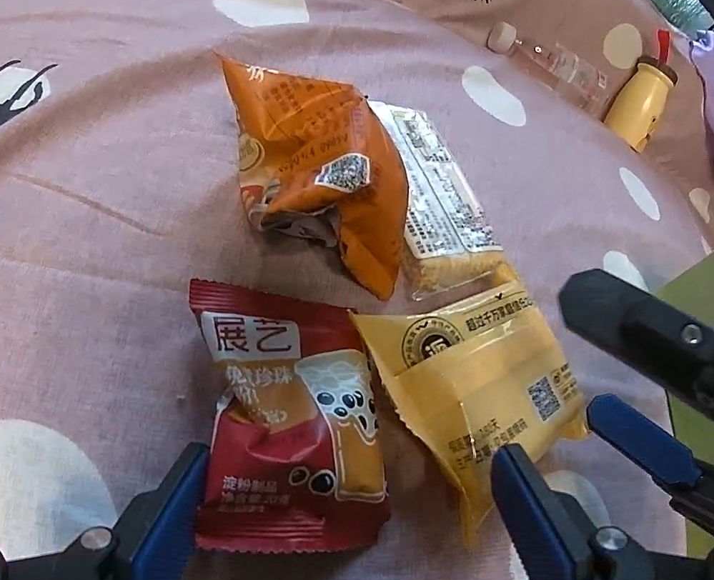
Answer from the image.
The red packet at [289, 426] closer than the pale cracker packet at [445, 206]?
yep
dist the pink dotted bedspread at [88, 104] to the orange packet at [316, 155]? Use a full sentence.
The Euclidean distance from the pink dotted bedspread at [88, 104] to the orange packet at [316, 155] measures 11.4 centimeters.
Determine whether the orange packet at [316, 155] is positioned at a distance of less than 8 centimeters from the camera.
nope
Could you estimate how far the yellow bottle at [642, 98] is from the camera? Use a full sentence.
The yellow bottle at [642, 98] sits 45.2 centimeters from the camera.
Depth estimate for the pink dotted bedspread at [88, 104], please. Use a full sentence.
From the lens, the pink dotted bedspread at [88, 104] is about 15.3 centimeters away.
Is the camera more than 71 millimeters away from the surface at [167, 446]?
yep
